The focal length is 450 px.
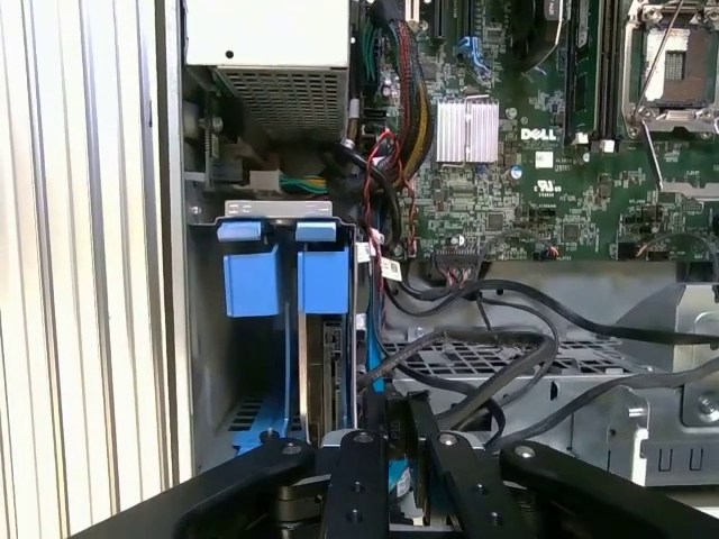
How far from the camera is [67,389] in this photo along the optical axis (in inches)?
13.13

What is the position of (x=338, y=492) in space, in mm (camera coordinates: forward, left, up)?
(84, 4, -41)

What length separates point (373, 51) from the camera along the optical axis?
280 mm

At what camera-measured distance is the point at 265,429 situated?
0.752 ft

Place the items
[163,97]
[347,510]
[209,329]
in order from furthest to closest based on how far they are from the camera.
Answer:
[209,329] > [163,97] > [347,510]

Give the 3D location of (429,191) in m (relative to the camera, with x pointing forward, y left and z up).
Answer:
(0.321, -0.051, 0.061)

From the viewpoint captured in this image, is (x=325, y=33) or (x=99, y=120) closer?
(x=325, y=33)

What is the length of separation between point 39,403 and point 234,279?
0.259 m

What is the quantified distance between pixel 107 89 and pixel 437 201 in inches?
9.95

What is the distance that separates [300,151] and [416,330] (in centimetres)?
15.7

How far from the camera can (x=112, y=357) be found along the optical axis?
1.098 feet

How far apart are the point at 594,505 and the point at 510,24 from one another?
319mm

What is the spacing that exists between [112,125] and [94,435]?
0.767 feet

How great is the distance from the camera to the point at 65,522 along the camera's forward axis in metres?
0.340

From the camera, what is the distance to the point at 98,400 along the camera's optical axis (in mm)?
336

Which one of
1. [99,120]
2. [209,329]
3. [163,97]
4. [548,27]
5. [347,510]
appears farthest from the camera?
[99,120]

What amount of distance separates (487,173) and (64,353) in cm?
34.1

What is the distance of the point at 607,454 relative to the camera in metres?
0.222

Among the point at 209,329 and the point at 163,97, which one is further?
the point at 209,329

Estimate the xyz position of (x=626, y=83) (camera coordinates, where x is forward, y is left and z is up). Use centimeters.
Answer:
(32.0, -19.4, 14.0)

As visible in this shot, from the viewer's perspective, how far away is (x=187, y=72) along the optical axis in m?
0.174

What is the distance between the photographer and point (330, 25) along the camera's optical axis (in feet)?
0.557

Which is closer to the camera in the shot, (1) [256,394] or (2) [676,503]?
(2) [676,503]
